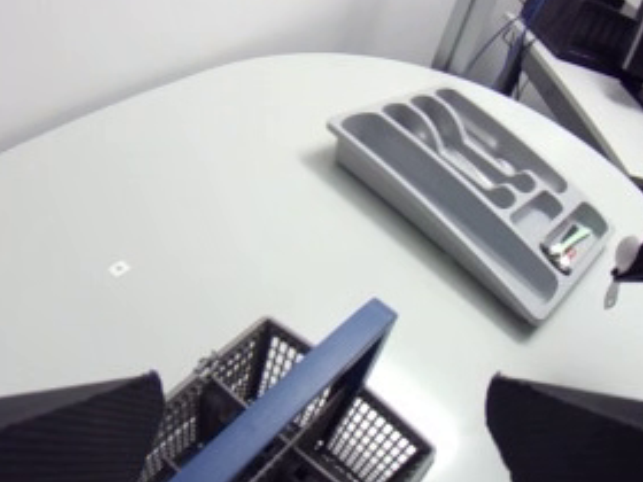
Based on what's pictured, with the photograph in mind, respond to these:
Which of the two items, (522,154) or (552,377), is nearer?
(552,377)

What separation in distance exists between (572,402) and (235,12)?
2.756ft

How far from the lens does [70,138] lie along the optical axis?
0.622 m

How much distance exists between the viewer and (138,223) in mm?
547

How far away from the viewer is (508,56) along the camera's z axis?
1.443 metres

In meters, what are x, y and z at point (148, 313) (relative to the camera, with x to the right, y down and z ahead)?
(-0.164, 0.068, 0.471)

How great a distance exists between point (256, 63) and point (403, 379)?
0.600 m

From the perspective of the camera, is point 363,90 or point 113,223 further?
point 363,90

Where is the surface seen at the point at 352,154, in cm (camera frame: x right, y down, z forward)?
(3.9, -10.9, 65.4)

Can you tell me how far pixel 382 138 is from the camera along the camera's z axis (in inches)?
27.71

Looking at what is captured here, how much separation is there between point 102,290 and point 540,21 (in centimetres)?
131.4

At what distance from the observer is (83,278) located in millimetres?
480

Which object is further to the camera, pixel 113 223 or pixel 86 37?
pixel 86 37

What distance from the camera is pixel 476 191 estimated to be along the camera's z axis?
62.8cm

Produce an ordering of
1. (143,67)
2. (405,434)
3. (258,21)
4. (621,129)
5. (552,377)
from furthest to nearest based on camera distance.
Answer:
(621,129), (258,21), (143,67), (552,377), (405,434)

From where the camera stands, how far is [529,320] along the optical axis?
535 mm

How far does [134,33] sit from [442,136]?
1.586 feet

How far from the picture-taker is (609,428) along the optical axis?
0.067 meters

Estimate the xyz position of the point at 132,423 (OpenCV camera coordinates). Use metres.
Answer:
(-0.038, 0.037, 0.095)

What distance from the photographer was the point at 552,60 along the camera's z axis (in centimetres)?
122.8

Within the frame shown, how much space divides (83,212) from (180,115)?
0.222 metres

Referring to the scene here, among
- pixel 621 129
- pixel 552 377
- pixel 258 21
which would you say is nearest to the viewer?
pixel 552 377

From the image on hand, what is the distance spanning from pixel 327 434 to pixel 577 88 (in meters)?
1.113
